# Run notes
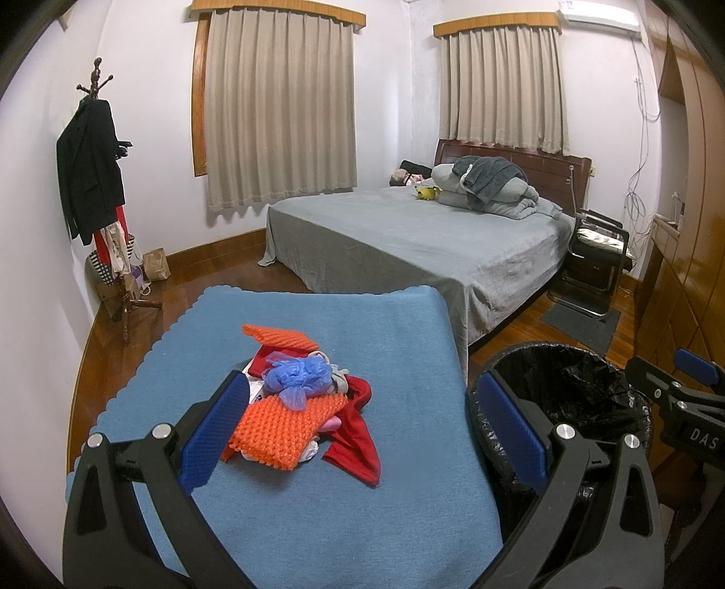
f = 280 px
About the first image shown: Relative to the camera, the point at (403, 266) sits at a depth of 3 feet.
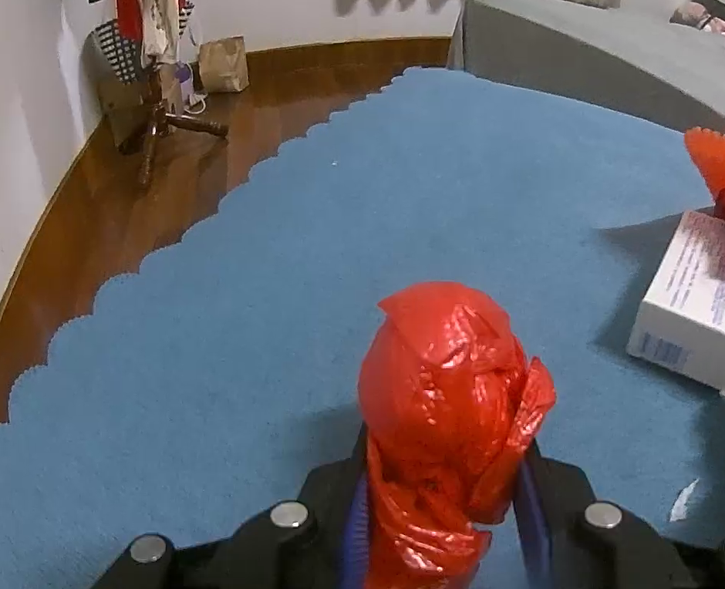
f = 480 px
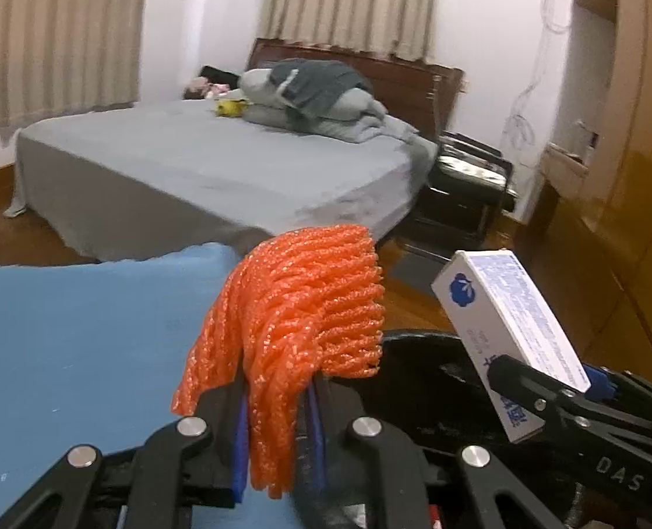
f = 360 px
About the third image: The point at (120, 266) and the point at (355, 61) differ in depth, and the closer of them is the point at (120, 266).
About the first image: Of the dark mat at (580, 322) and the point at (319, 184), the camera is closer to the dark mat at (580, 322).
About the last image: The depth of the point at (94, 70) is 6 feet.
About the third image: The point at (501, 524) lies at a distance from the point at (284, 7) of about 11 feet.
